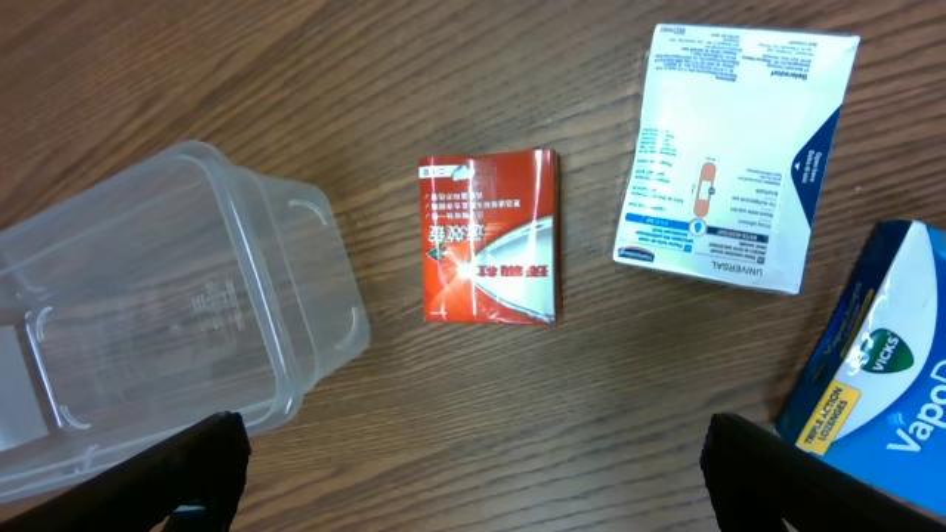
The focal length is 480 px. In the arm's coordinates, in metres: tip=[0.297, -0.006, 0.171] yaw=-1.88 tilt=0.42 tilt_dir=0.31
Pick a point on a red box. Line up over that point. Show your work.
Red box: pixel (488, 192)
Spot straight below the gripper: (546, 308)
Gap right in the image ≈ -0.030 m
Gap up in the image ≈ 0.058 m
Image right, in the arm's axes = (cos(yaw), sin(yaw)) = (cos(-1.88), sin(-1.88)) = (-0.304, -0.953)
Image up, in the arm's axes = (-sin(yaw), cos(yaw)) = (0.953, -0.304)
Move = gap right × image right + gap up × image up = -0.030 × (-0.304, -0.953) + 0.058 × (0.953, -0.304) = (0.064, 0.011) m
Goal = tip + move = (0.297, -0.006) + (0.064, 0.011) = (0.361, 0.005) m
Distance to move = √(0.064² + 0.011²) = 0.065 m
Lined up to begin with (within 0.02 m)? 0.065 ≥ 0.02, so no
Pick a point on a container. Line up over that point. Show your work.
Container: pixel (182, 311)
Spot straight below the gripper: (546, 308)
Gap right in the image ≈ -0.262 m
Gap up in the image ≈ -0.023 m
Image right, in the arm's axes = (cos(yaw), sin(yaw)) = (cos(-1.88), sin(-1.88)) = (-0.304, -0.953)
Image up, in the arm's axes = (-sin(yaw), cos(yaw)) = (0.953, -0.304)
Move = gap right × image right + gap up × image up = -0.262 × (-0.304, -0.953) + (-0.023) × (0.953, -0.304) = (0.058, 0.257) m
Goal = tip + move = (0.297, -0.006) + (0.058, 0.257) = (0.355, 0.251) m
Distance to move = √(0.058² + 0.257²) = 0.263 m
Lined up to begin with (within 0.02 m)? 0.263 ≥ 0.02, so no
